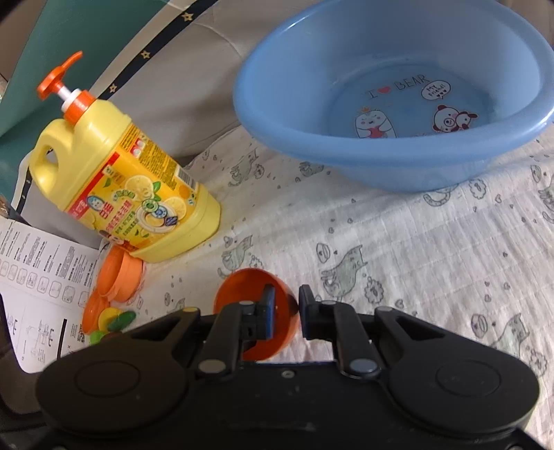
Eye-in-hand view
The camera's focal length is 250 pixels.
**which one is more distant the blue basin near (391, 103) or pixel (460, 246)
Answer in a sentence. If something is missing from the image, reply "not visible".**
From the camera's viewpoint, the farther of the blue basin near (391, 103) and pixel (460, 246) is the blue basin near (391, 103).

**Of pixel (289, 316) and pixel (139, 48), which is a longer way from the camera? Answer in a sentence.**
Comparing how far pixel (289, 316) and pixel (139, 48) are from the camera, the farther is pixel (139, 48).

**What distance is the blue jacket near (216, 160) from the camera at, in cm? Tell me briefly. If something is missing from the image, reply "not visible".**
not visible

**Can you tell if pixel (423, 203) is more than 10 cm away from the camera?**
yep

